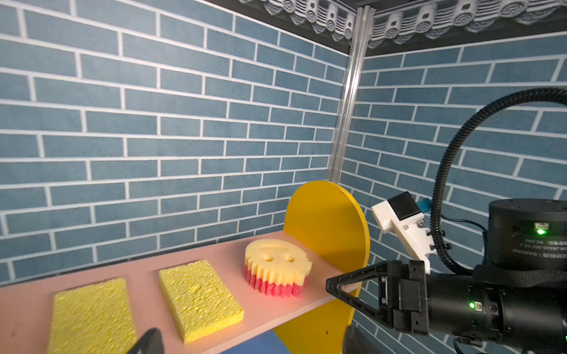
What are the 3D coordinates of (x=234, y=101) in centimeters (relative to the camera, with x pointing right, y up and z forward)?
(-11.9, 16.1, 57.3)

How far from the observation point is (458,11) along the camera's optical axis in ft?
2.077

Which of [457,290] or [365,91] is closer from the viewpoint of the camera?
[457,290]

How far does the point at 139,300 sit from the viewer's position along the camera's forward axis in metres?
0.294

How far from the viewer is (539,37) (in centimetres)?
54.6

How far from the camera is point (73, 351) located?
20.0 cm

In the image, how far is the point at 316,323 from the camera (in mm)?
507

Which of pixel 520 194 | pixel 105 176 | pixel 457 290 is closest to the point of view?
pixel 457 290

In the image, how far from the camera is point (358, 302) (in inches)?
10.71

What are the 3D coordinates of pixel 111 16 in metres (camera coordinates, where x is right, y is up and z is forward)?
(-0.282, 0.244, 0.384)

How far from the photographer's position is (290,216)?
1.822ft

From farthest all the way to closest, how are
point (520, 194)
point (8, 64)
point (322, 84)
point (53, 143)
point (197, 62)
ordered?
point (322, 84) > point (520, 194) > point (197, 62) > point (53, 143) > point (8, 64)

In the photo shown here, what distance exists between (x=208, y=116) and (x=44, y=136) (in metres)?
0.292

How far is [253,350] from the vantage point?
21.97 inches

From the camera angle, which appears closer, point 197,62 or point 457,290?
point 457,290

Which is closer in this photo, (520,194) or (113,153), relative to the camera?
(113,153)

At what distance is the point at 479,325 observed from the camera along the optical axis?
0.740 feet

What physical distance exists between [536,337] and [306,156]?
619mm

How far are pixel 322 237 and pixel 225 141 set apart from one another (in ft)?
0.991

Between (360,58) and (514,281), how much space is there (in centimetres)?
70.7

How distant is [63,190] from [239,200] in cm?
38.0

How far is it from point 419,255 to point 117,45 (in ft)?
1.738

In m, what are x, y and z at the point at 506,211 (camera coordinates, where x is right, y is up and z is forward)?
(0.173, -0.027, 0.221)
